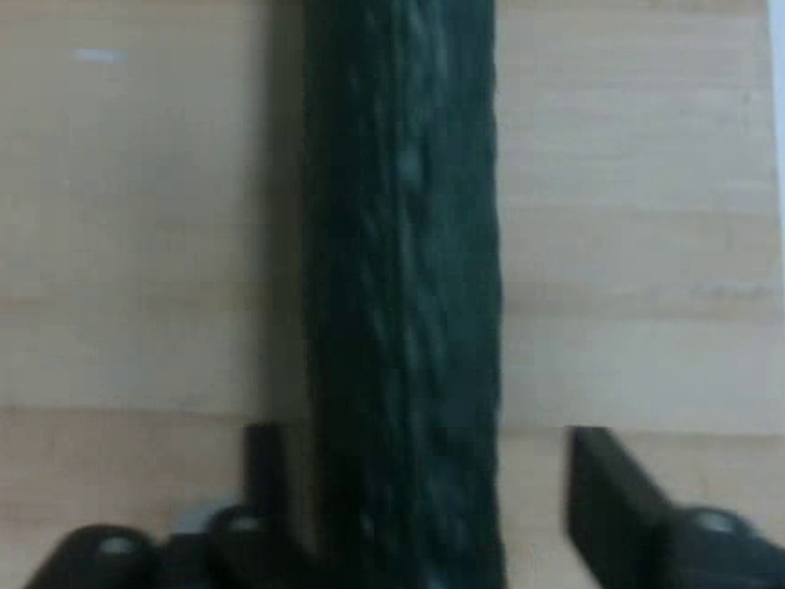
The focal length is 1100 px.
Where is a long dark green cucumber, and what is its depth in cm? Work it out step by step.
Pixel: (402, 277)
Opposite edges: (306, 248), (499, 244)
Apparent span = √((499 − 306)² + (248 − 244)²) = 193 px
Real span ≈ 3.5 cm
Depth = focal length × real span / apparent span = 1100 × 3.5 / 193 = 19.9 cm
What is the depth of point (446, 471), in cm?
18.4
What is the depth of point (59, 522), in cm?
23.4
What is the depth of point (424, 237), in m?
0.191
